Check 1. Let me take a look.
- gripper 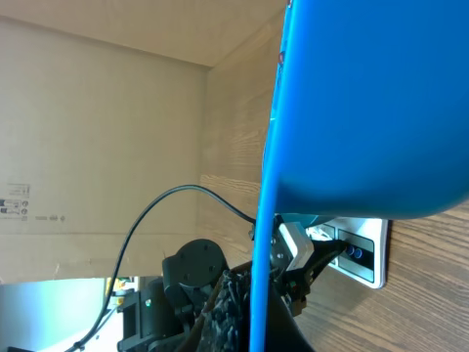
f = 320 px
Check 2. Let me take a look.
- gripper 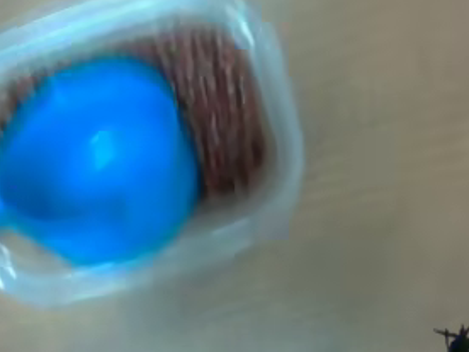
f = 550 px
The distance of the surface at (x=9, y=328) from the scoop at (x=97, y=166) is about 127 mm.
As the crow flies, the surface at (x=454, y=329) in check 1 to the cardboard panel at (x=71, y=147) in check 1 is 1055 mm.
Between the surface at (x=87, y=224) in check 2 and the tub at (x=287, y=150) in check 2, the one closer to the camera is the surface at (x=87, y=224) in check 2.
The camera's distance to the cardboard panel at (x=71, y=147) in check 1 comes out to 1024 mm.
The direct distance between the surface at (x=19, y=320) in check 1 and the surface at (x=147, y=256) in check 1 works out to 3294 mm.
